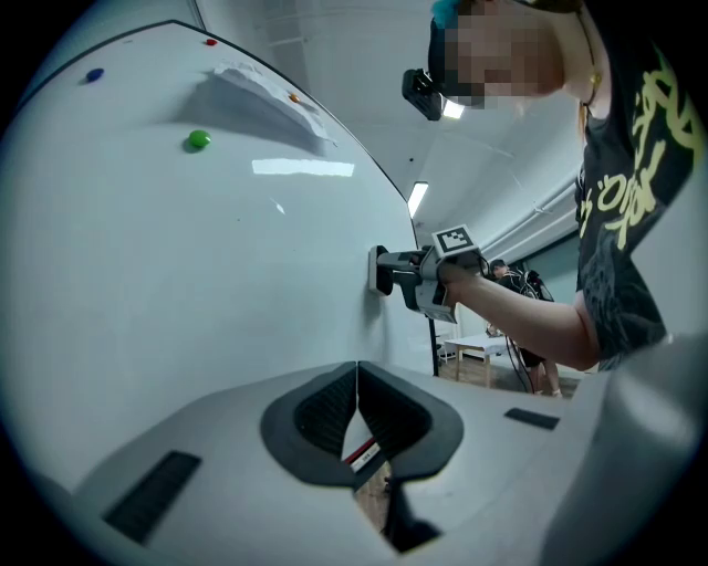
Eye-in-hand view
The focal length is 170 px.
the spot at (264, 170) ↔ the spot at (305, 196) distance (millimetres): 82
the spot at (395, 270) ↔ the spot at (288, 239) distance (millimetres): 218
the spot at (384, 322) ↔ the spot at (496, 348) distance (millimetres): 1622
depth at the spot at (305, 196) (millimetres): 273
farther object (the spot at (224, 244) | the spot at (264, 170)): spot at (264, 170)
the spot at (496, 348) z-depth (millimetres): 1246
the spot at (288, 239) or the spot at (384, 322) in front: spot at (288, 239)
